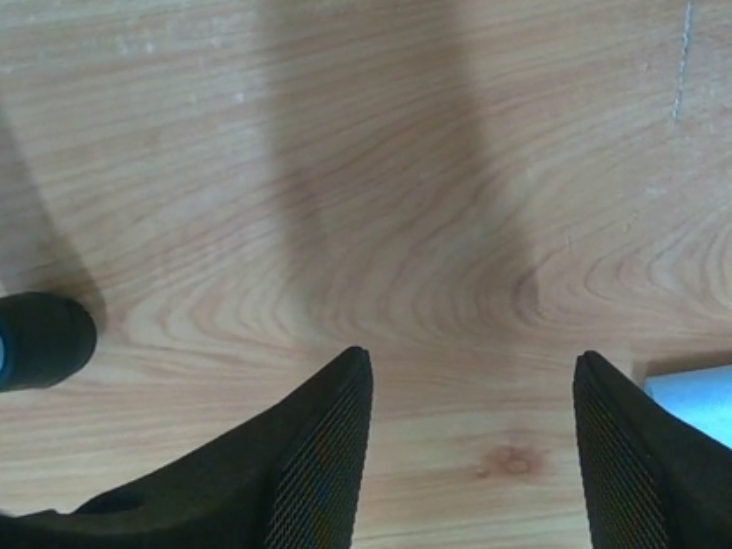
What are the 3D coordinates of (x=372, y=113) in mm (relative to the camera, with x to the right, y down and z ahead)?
(2, -31, 146)

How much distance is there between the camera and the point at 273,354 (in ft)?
0.581

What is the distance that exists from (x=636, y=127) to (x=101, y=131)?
10.3 centimetres

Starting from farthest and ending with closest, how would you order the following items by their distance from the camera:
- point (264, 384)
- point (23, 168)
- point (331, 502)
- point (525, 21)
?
point (264, 384)
point (23, 168)
point (525, 21)
point (331, 502)

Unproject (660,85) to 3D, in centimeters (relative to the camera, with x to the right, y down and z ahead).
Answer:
(5.6, -3.6, 13.9)

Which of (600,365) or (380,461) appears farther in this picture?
(380,461)

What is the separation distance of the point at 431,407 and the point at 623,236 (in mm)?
61

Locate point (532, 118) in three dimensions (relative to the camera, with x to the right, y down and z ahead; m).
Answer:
(0.032, -0.030, 0.144)

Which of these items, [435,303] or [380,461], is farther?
[380,461]

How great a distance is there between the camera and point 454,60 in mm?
140

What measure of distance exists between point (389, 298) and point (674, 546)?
103 mm

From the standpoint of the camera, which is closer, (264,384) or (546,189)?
(546,189)

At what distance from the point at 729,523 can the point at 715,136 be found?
10.2 cm

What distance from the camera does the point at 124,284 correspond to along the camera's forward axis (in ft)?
0.557

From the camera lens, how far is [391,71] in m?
0.142

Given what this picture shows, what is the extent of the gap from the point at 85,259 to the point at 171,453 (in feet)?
0.180

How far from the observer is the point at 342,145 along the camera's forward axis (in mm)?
150

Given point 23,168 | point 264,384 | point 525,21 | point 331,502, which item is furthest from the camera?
point 264,384

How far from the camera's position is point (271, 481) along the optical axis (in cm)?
8.5

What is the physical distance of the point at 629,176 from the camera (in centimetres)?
14.9

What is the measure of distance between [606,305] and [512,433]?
0.042m

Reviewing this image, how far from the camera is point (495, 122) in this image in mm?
145

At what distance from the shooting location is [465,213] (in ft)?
0.511
